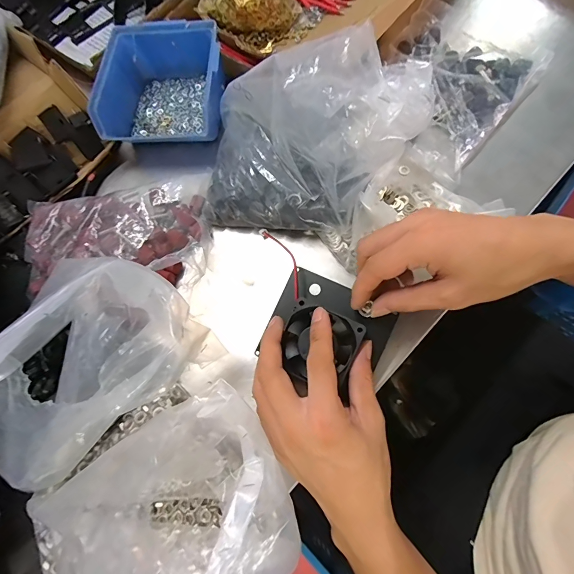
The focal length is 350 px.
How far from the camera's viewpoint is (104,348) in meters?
0.274

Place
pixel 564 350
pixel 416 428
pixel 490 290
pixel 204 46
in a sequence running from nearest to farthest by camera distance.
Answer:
1. pixel 490 290
2. pixel 204 46
3. pixel 564 350
4. pixel 416 428

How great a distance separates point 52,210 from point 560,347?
65.4 cm

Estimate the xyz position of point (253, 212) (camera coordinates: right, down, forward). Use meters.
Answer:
(-0.033, -0.073, 0.342)

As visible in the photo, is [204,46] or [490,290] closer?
[490,290]

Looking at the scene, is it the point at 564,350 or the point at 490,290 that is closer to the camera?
the point at 490,290

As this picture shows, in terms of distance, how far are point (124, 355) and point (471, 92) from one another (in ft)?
1.336

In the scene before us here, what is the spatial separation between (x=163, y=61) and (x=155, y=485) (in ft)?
1.499

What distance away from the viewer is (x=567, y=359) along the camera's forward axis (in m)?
0.472

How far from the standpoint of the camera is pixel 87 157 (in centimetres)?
40.4

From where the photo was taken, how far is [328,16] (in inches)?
16.94

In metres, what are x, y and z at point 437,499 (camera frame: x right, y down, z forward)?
(0.185, 0.262, 0.431)

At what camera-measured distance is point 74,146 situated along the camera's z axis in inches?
15.69

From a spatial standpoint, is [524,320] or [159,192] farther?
[524,320]

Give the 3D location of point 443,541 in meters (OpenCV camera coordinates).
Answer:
(0.184, 0.299, 0.411)

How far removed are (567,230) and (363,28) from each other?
7.70 inches

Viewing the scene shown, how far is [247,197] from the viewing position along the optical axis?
13.24 inches

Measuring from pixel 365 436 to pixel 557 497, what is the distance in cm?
22.6

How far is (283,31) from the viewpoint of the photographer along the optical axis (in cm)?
43.4

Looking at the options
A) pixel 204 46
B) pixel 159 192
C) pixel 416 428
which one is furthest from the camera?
pixel 416 428

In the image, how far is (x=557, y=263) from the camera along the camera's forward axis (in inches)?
8.70

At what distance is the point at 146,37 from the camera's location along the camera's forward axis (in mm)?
396

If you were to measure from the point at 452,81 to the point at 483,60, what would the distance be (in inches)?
2.54
